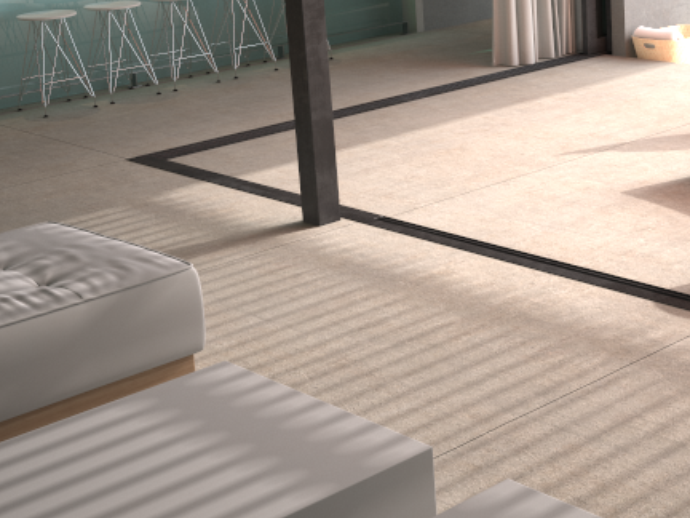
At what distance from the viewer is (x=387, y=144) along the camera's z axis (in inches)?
309

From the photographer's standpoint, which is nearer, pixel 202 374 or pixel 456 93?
pixel 202 374

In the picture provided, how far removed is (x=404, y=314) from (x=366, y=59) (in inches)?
215

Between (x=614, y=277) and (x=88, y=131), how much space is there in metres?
4.23

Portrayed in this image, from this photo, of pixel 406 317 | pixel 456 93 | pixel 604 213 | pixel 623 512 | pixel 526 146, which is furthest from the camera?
pixel 456 93

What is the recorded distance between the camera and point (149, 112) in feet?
29.8

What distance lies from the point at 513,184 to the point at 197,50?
419cm

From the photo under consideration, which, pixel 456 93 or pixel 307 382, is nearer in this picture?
pixel 307 382

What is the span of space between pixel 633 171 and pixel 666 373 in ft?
8.46

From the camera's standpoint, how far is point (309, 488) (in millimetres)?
3417

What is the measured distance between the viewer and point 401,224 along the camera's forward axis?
20.6 ft

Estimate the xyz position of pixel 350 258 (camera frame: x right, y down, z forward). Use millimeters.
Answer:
(26, -6, 5883)

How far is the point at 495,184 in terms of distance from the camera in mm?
6869

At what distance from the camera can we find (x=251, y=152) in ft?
25.9

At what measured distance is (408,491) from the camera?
3.54 metres

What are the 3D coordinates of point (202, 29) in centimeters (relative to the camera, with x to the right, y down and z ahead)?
(-99, -159, 982)

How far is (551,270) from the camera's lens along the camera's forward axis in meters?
5.50

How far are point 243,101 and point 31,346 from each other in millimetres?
5051

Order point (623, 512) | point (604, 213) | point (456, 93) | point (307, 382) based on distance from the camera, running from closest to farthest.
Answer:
point (623, 512)
point (307, 382)
point (604, 213)
point (456, 93)

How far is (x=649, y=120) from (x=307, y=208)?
251cm

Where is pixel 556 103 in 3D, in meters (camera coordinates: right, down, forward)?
(1.30, -0.95, 8.57)

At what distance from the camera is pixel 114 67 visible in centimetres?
1000
